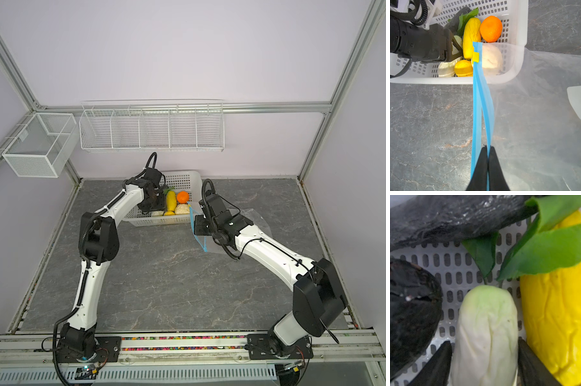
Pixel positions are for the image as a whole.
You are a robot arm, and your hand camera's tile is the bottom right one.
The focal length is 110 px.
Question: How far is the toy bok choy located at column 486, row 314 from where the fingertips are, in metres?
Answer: approximately 0.041 metres

